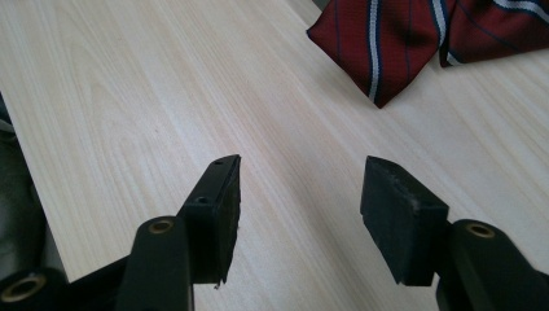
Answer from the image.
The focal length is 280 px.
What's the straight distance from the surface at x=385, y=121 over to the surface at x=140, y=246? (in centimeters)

14.6 cm

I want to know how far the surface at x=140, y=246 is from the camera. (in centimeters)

I'd say 6.1 cm.

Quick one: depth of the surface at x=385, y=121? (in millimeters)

That's 165 mm.

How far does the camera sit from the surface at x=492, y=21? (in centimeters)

Estimated at 14.8 cm.

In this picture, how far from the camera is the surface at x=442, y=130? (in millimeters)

Close to 159 mm.

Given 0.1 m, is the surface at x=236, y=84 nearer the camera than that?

no

